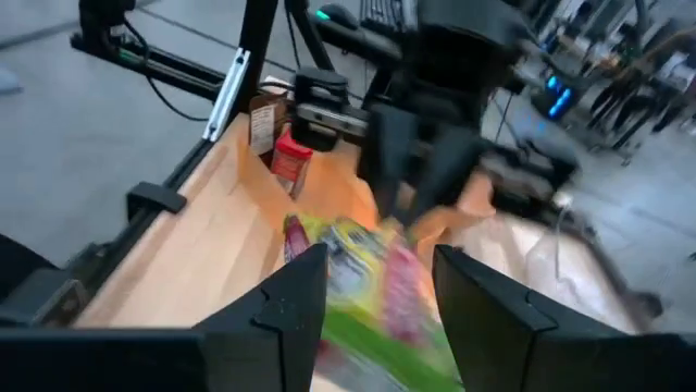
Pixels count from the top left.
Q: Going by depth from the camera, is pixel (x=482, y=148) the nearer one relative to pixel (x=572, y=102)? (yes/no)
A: yes
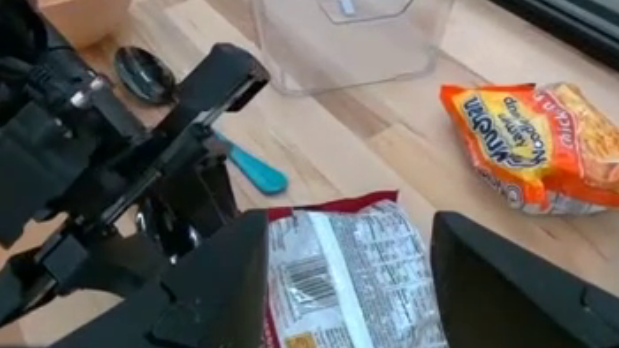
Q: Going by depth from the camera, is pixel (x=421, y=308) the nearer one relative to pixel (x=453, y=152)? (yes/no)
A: yes
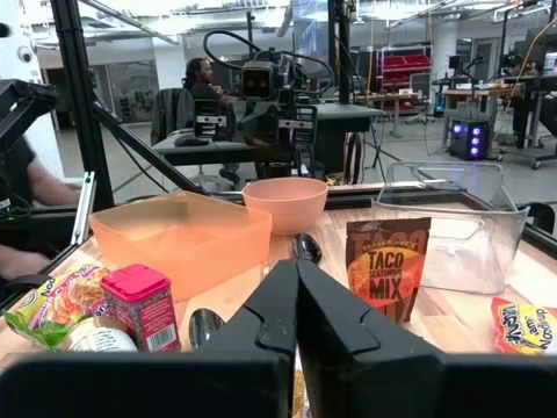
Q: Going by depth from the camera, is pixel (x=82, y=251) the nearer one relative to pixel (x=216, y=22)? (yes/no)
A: yes
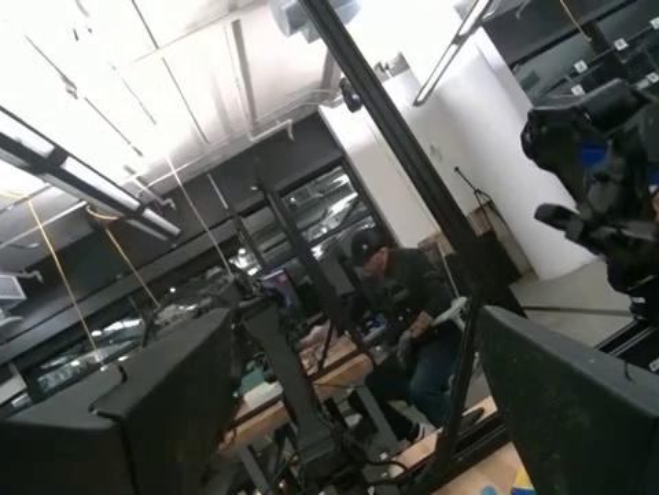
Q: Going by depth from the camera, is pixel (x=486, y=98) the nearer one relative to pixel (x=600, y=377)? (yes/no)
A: no
